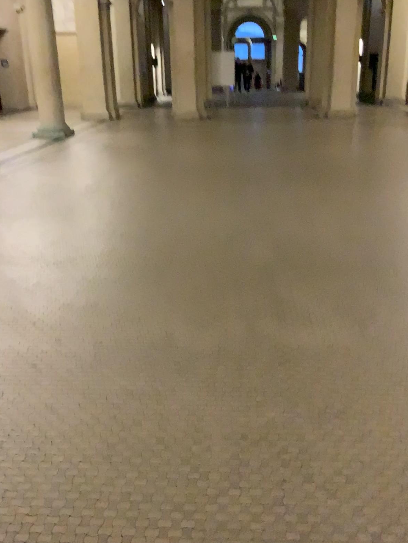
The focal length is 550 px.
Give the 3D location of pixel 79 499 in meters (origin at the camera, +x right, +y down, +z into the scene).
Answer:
(-0.44, 0.82, 1.98)

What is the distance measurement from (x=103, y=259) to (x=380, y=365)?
239 cm

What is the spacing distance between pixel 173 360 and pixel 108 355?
0.35 meters

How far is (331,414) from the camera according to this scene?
2.40 metres

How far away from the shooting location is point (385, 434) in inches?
88.8

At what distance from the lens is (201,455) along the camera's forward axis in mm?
2177

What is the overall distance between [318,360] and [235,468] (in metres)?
0.91

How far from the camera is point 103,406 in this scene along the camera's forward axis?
2.50 metres

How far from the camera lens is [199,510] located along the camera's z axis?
191 cm

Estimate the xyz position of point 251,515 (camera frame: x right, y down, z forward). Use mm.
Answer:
(161, 836, 1888)

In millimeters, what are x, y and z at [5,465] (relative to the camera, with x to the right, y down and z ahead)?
(-772, 756, 2158)

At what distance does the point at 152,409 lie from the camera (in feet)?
8.12

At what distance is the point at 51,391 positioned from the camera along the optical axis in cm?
263

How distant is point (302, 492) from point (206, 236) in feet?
10.1

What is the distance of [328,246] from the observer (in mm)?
4488

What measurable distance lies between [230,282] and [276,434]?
1665 mm

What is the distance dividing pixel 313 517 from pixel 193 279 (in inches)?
87.1

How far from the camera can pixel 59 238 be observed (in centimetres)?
487
